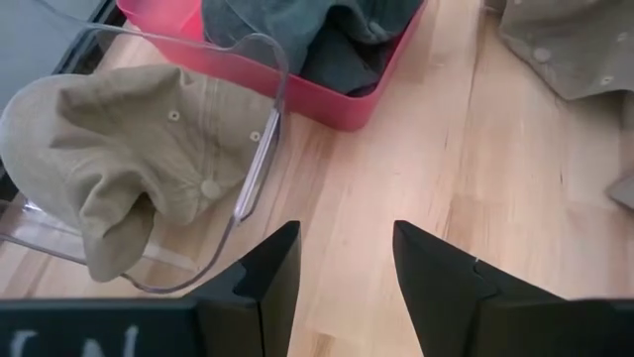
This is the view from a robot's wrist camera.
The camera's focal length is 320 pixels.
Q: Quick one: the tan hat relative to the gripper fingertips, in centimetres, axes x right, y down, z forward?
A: (-14.0, -4.7, 10.8)
